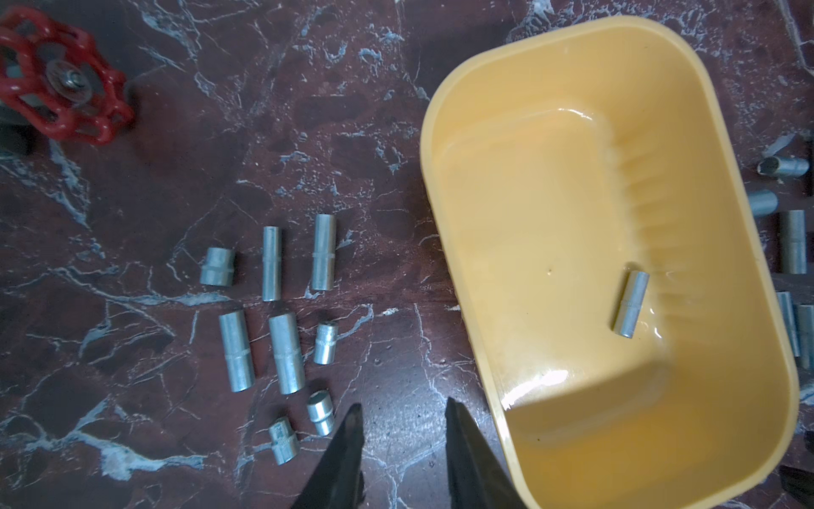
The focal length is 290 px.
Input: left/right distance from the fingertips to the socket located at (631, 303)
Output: Should be 161 millimetres to the right.
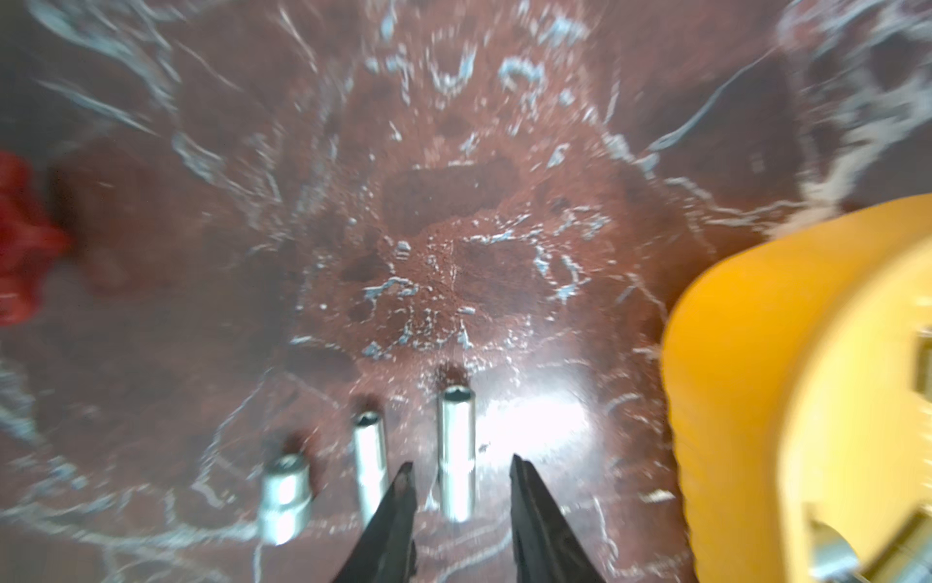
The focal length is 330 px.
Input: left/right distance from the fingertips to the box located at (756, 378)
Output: Should be 78 millimetres to the right.
